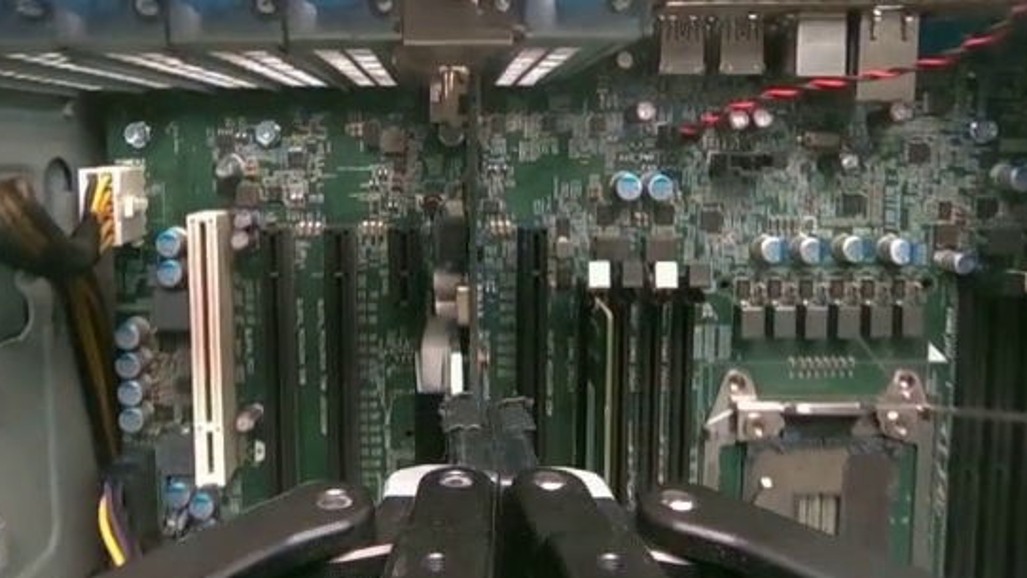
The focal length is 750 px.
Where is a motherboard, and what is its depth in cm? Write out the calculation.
Pixel: (707, 302)
Endpoints: (116, 274), (956, 313)
Size in the image = √((956 - 116)² + (313 - 274)²) = 841 px
Real size ≈ 27.5 cm
Distance from the camera = focal length × real size / size in the image = 750 × 27.5 / 841 = 24.5 cm
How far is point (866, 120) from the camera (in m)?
0.237
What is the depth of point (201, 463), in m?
0.232
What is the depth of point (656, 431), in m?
0.241
